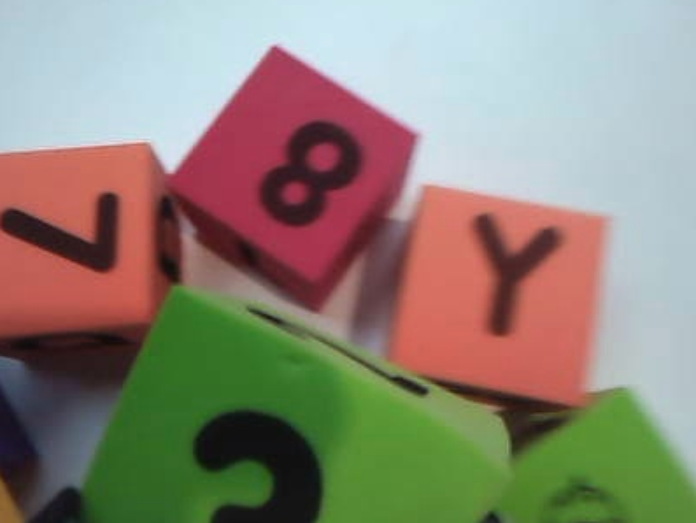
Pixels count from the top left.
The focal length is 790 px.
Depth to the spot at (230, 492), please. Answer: ~10 cm
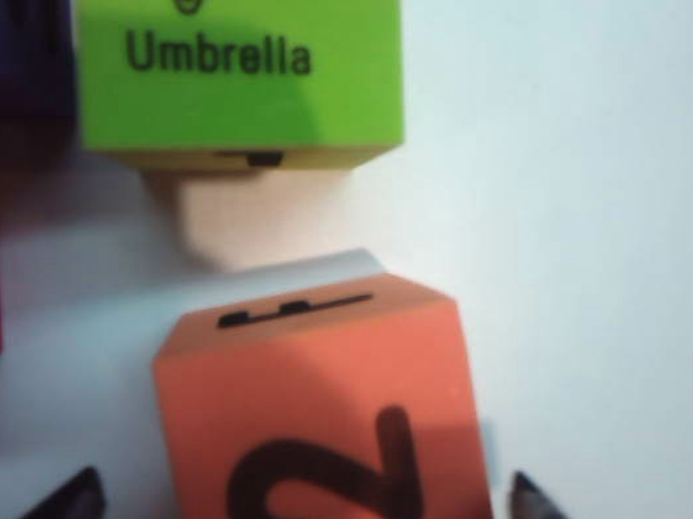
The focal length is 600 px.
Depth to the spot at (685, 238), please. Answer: ~16 cm
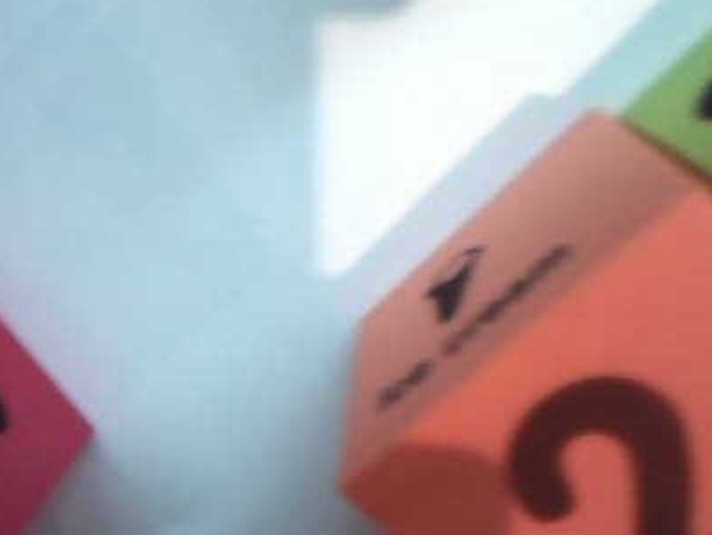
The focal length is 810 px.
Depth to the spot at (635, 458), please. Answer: ~9 cm
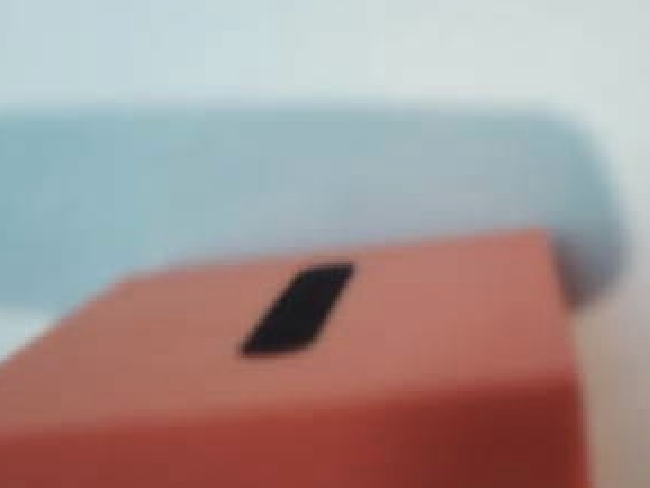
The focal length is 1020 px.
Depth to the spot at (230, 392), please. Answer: ~8 cm
